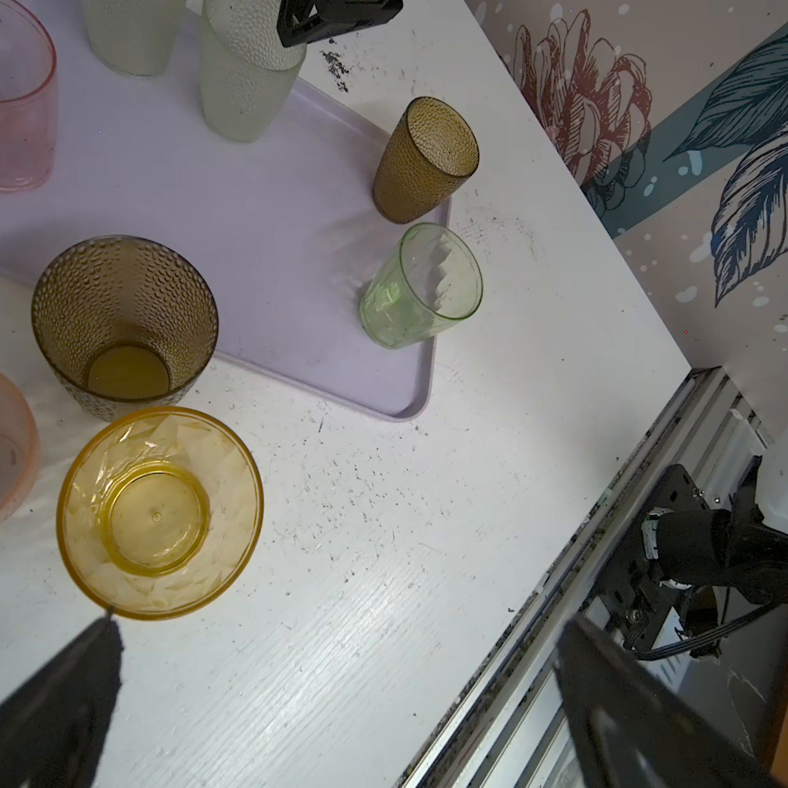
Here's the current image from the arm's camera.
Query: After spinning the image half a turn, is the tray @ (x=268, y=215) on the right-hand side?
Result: yes
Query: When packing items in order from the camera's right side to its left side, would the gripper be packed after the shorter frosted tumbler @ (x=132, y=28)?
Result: no
